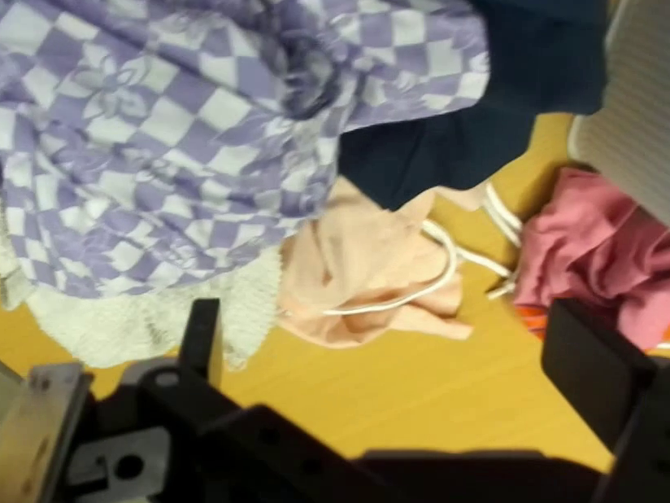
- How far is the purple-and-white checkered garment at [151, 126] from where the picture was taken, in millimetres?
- 232 mm.
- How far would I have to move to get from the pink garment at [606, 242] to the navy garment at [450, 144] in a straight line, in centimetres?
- 16.0 cm.
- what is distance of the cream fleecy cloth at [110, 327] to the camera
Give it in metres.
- 0.352 m.
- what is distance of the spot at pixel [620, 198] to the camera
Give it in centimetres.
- 41.0 cm.
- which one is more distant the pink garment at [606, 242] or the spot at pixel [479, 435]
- The spot at pixel [479, 435].
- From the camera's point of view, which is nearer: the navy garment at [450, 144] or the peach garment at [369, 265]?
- The navy garment.
